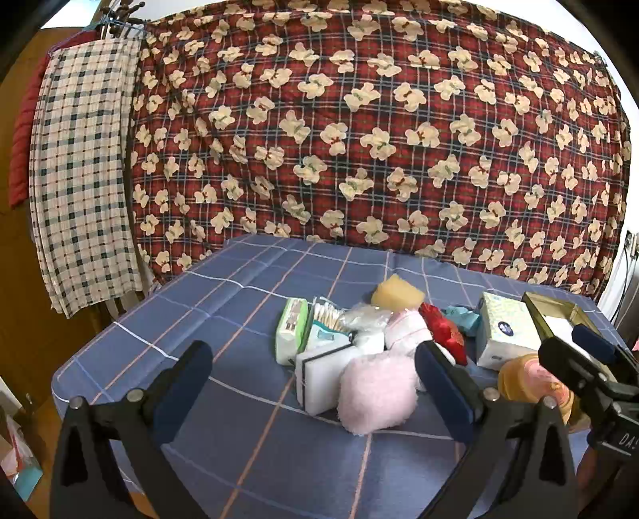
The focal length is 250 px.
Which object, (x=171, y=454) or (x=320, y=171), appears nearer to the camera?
(x=171, y=454)

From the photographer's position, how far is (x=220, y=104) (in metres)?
0.488

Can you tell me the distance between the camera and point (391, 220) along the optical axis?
1.747 feet

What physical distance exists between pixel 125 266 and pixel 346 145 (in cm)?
82.0

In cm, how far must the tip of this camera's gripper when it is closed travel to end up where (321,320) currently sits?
14.3

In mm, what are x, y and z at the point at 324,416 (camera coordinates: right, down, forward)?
(11, 133, 199)

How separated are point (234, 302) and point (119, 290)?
0.686 meters

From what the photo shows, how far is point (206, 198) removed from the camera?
65.3 cm

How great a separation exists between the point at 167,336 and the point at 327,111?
1.701 feet

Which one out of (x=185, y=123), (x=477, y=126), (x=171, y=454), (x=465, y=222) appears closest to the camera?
(x=171, y=454)

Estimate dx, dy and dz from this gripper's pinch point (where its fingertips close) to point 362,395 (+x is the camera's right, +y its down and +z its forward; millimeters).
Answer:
(38, 60, 39)

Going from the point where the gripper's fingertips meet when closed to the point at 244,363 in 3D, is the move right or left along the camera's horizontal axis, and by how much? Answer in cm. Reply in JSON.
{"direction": "left", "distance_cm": 7.5}

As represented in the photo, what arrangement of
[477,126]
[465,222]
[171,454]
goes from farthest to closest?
[465,222] > [477,126] > [171,454]

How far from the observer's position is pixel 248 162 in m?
0.546

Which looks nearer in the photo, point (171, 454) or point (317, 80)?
point (171, 454)

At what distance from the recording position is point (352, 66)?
1.305ft

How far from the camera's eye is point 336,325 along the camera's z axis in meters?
0.270

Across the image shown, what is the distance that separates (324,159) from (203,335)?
0.431 meters

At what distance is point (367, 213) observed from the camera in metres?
0.539

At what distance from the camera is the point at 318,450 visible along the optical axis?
6.53 inches

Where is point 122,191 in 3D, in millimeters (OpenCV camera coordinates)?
(-637, -274, 602)

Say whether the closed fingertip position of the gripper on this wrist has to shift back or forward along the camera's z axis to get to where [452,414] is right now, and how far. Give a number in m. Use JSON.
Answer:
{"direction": "back", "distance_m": 0.062}

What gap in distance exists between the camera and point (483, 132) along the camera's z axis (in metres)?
0.373

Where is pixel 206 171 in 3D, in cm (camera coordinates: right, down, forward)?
(-31.0, -29.6, 62.0)

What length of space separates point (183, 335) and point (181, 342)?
14 mm

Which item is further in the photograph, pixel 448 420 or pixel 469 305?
pixel 469 305

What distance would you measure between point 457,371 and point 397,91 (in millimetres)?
549
